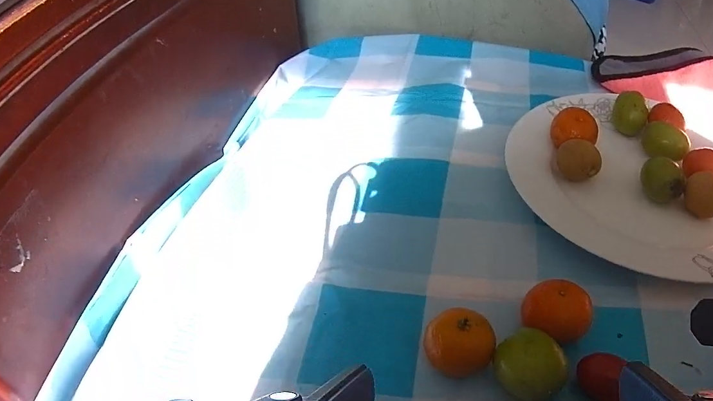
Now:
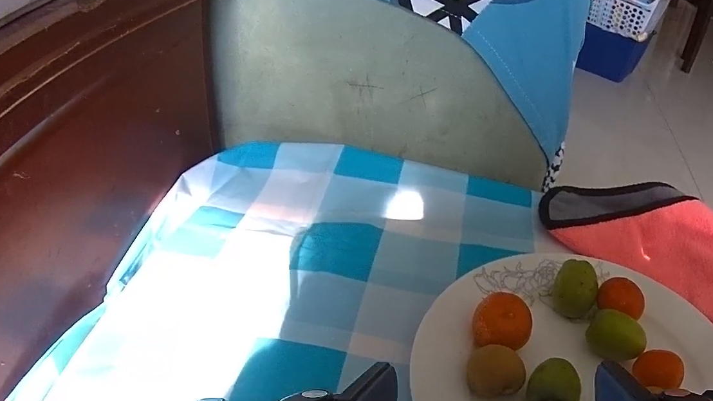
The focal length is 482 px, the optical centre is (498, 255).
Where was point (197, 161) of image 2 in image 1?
[290, 56]
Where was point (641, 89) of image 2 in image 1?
[674, 11]
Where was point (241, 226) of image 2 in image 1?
[340, 96]
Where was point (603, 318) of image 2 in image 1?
[655, 127]
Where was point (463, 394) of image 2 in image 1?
[549, 178]
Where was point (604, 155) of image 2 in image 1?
hidden
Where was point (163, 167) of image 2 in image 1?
[264, 57]
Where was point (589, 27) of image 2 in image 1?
out of view
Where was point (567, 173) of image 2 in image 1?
hidden
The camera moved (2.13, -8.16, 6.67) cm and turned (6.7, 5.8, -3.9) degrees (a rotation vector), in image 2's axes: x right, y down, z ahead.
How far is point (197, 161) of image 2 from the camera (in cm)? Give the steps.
Same point in image 1: (290, 56)
Lens distortion: too large to triangulate
Depth by eye ≈ 34.9 cm
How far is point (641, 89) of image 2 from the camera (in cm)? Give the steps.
Same point in image 1: (674, 11)
Lens distortion: too large to triangulate
Depth by eye ≈ 169.1 cm
